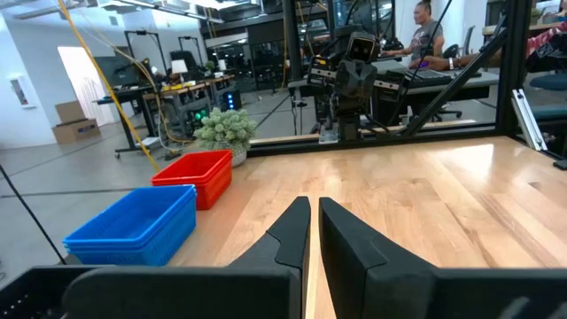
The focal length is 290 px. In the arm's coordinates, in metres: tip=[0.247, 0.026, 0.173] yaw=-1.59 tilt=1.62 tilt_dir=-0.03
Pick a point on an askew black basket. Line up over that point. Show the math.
Askew black basket: at (30, 296)
Spot straight below the gripper: below the picture
Offset right in the picture ≈ -0.307 m
Offset up in the picture ≈ 0.150 m
Picture right, in the arm's axes = (cos(yaw), sin(yaw)) = (cos(-1.59), sin(-1.59)) = (-0.019, -1.000)
Picture up, in the arm's axes = (-sin(yaw), cos(yaw)) = (1.000, -0.019)
Move = offset right * picture right + offset up * picture up = -0.307 * (-0.019, -1.000) + 0.150 * (1.000, -0.019) = (0.156, 0.304) m
Goal = tip + move = (0.247, 0.026) + (0.156, 0.304) = (0.403, 0.330) m
Distance to move = sqrt(0.156^2 + 0.304^2) = 0.342 m
Lined up before the move (within 0.02 m)? 0.342 >= 0.02, so no
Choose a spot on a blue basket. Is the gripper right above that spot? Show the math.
Blue basket: at (125, 224)
Spot straight below the gripper: below the picture
Offset right in the picture ≈ -0.288 m
Offset up in the picture ≈ 0.304 m
Picture right, in the arm's axes = (cos(yaw), sin(yaw)) = (cos(-1.59), sin(-1.59)) = (-0.019, -1.000)
Picture up, in the arm's axes = (-sin(yaw), cos(yaw)) = (1.000, -0.019)
Move = offset right * picture right + offset up * picture up = -0.288 * (-0.019, -1.000) + 0.304 * (1.000, -0.019) = (0.309, 0.282) m
Goal = tip + move = (0.247, 0.026) + (0.309, 0.282) = (0.556, 0.308) m
Distance to move = sqrt(0.309^2 + 0.282^2) = 0.418 m
Lined up (within 0.02 m)? 0.418 >= 0.02, so no
